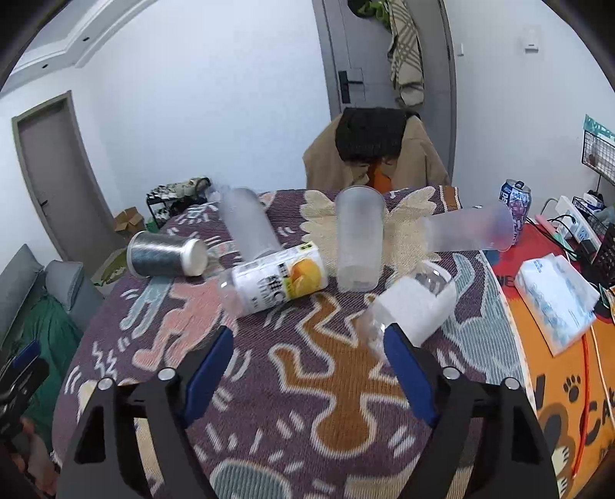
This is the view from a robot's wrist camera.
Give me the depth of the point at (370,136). 30.0 in
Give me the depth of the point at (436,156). 24.8 in
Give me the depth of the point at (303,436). 6.8 in
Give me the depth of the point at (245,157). 64.0 in
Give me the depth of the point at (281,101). 52.1 in
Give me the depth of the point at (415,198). 15.7 in
